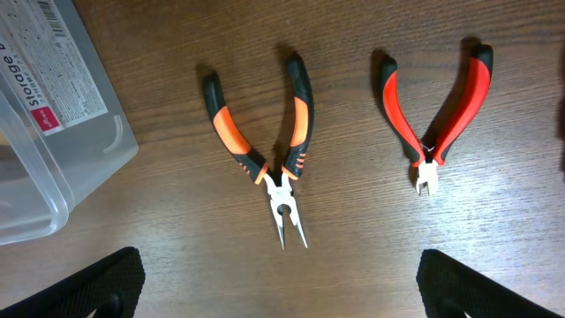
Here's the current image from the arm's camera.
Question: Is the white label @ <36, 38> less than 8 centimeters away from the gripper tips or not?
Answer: no

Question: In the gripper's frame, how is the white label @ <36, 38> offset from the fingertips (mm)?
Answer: left: 145 millimeters, then up: 66 millimeters, then forward: 109 millimeters

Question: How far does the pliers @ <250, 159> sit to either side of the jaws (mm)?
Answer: left: 24 millimeters

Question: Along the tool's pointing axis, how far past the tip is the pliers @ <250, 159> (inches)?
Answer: 5.1 inches

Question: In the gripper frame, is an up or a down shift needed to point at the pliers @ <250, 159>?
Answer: down

